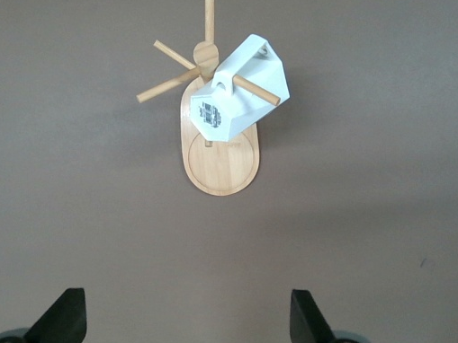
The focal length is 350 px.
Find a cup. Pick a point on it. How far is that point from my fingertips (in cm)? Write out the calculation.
Where the fingertips would meet: at (187, 310), depth ~ 16.4 cm
Cup: at (236, 104), depth ~ 37.3 cm
Forward = object depth - fingertip depth = 37.3 - 16.4 = 20.9 cm
Right of the fingertips ~ 3.9 cm
Down from the fingertips ~ -14.2 cm
Distance = sqrt(forward**2 + right**2 + down**2) = sqrt(20.9**2 + 3.9**2 + (-14.2)**2) = 25.6 cm
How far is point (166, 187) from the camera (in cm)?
64.9
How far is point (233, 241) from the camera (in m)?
0.66
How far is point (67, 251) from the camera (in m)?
0.67
